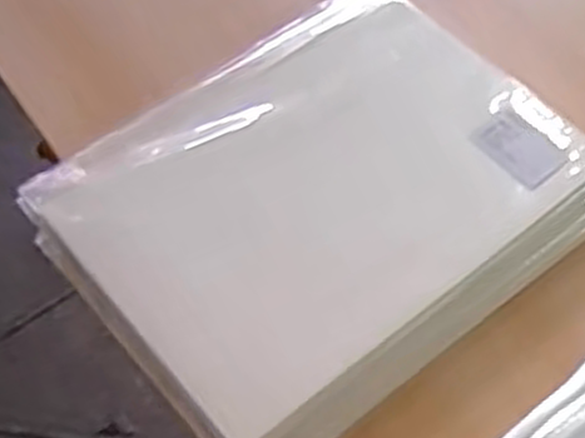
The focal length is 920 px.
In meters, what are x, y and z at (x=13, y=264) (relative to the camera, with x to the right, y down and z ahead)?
(-0.545, 0.091, 1.919)

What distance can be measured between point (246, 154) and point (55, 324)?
1070mm

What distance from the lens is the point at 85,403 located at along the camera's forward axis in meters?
1.48

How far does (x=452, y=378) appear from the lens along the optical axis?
0.54 m

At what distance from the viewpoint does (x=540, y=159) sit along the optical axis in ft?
1.89

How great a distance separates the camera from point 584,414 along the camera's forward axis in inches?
19.86

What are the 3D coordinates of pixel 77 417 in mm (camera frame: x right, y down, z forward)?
(-323, 305, 1467)

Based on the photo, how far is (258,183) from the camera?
2.045 ft

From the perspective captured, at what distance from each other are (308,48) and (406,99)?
8.6 centimetres

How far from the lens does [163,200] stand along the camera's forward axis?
0.62m

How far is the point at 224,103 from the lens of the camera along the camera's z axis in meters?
0.64

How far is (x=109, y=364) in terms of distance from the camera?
1505 mm

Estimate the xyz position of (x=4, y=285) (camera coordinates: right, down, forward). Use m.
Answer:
(-0.567, 0.135, 1.939)

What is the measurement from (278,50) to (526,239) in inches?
9.32

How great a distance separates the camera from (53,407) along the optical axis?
1.48 m

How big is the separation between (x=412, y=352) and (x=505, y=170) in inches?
5.43
